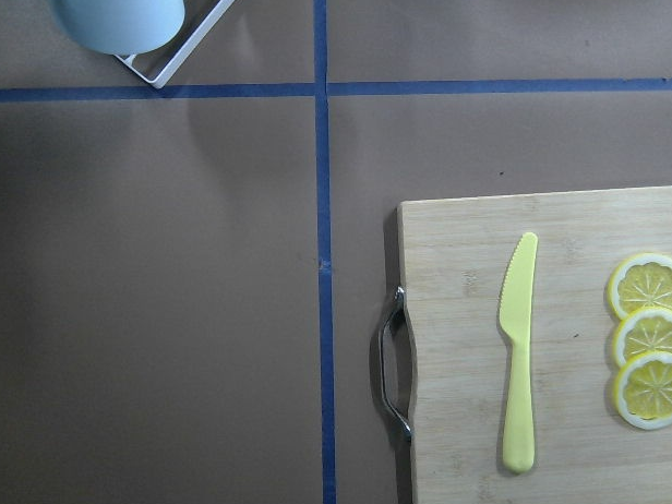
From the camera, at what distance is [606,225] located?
0.373 m

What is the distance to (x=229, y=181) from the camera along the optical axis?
37.9 centimetres

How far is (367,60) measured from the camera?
385 millimetres

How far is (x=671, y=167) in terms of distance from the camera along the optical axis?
38.6 cm

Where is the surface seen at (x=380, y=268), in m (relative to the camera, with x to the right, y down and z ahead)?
(0.033, 0.013, 0.380)

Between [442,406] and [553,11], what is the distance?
1.021ft

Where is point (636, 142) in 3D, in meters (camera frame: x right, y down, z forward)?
(0.230, -0.084, 0.386)

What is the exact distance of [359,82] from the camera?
0.384 metres

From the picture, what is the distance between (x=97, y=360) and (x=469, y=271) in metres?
0.280

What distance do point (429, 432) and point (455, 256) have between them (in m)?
0.129

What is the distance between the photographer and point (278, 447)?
37.5 centimetres

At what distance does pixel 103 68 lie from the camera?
0.379 meters

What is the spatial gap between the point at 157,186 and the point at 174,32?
12.1cm

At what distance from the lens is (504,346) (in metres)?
0.369

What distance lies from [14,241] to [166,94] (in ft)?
0.508

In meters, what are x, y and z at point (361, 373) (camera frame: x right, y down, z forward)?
(0.019, 0.091, 0.378)

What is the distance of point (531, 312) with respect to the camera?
14.61 inches

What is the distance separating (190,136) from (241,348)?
0.532ft
